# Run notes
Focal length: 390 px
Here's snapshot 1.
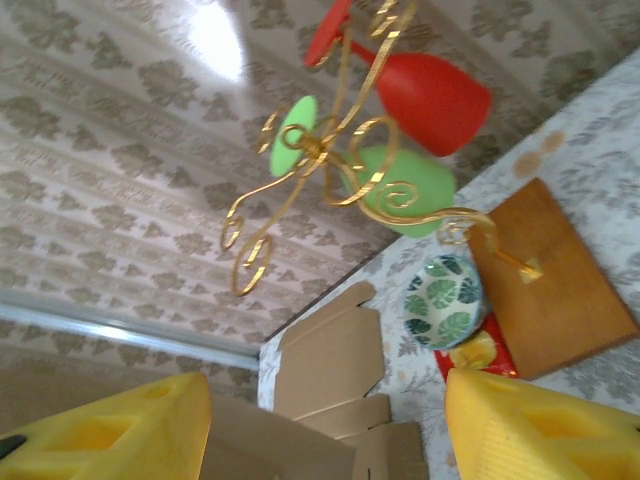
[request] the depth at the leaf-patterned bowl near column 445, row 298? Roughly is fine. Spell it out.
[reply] Twenty-one inches
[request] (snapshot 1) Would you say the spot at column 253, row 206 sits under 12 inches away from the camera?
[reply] Nope
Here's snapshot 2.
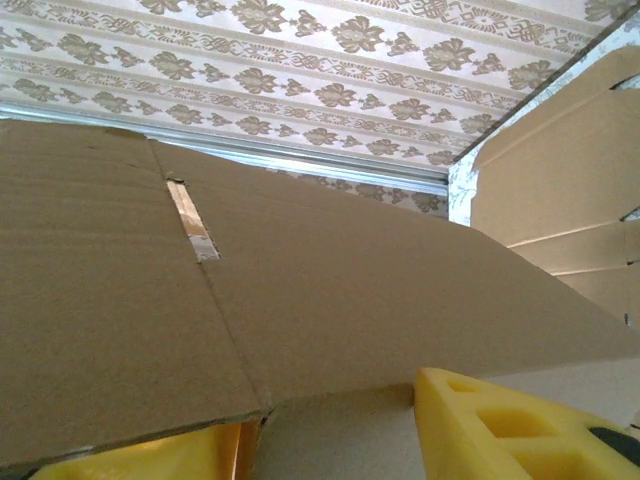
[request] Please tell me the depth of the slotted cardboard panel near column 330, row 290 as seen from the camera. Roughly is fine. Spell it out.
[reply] Five inches
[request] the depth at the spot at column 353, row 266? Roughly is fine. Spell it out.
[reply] Six inches
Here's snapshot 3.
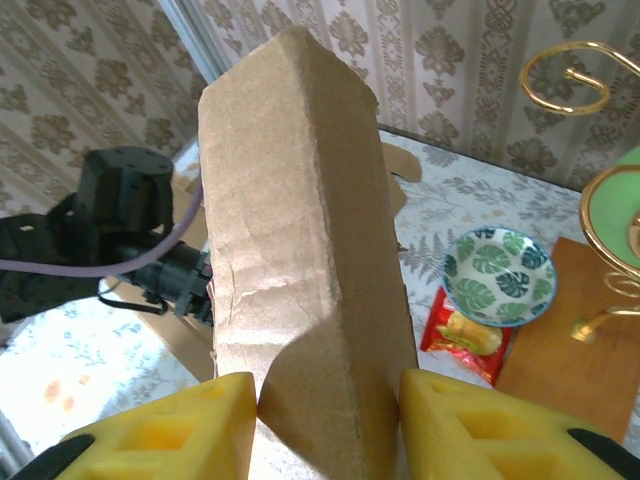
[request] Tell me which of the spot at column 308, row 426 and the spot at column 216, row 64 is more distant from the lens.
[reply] The spot at column 216, row 64
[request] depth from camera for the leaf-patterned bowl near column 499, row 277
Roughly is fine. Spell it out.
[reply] Nineteen inches
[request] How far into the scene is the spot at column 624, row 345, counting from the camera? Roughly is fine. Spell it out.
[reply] Sixteen inches
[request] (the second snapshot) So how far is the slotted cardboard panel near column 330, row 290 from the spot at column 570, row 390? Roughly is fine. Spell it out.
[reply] Four inches
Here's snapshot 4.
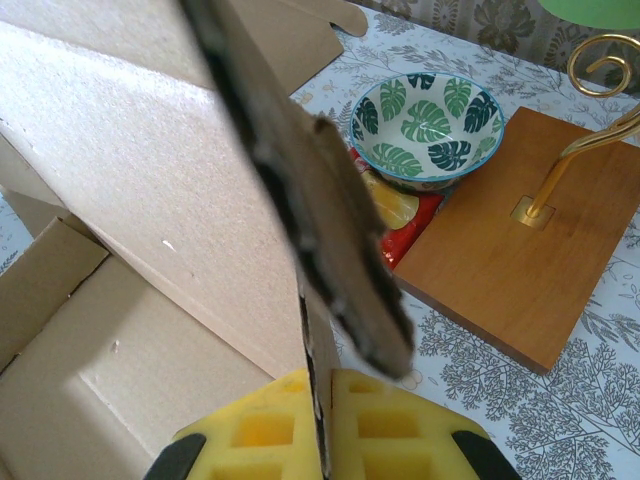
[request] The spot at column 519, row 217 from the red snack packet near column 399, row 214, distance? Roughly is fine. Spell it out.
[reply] Four inches
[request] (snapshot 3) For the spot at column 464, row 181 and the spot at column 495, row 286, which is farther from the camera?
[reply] The spot at column 464, row 181
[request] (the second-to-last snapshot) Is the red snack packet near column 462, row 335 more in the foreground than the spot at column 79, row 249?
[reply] Nope
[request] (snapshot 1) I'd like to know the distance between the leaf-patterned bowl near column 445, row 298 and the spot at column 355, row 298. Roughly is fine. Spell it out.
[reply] Nine inches
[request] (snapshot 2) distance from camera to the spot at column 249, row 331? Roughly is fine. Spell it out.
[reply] Three inches
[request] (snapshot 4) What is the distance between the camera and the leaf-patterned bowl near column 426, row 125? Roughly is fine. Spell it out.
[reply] Fourteen inches
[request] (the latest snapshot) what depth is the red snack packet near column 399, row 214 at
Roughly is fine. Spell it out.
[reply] Twelve inches
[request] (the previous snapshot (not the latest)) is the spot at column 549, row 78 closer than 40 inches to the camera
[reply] Yep
